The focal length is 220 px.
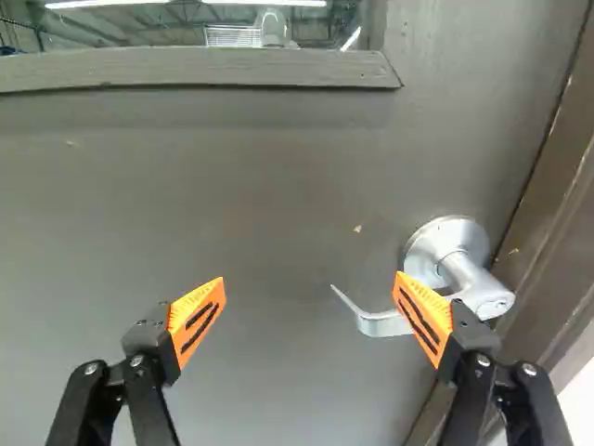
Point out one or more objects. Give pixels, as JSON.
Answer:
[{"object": "silver lever handle", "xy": [380, 321]}]

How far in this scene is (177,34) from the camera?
0.467 feet

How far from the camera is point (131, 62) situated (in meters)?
0.134

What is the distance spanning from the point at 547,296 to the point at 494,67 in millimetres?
193

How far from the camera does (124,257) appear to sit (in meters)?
0.198

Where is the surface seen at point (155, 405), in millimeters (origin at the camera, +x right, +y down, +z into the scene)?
(-59, 68, 86)

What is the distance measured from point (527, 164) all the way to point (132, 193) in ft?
1.082

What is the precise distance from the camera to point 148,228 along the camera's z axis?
0.617 feet

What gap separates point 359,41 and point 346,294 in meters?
0.214

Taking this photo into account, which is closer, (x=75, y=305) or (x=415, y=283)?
(x=415, y=283)

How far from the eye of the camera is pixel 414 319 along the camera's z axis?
0.149 metres

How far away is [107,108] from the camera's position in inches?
5.86

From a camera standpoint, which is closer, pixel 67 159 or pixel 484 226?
pixel 67 159

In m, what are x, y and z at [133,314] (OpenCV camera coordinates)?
(-0.177, 0.084, 0.227)

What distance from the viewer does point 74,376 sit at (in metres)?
0.095

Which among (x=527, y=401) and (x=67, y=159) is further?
(x=67, y=159)

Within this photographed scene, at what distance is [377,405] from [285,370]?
172 mm

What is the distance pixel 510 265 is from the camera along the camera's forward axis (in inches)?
8.39
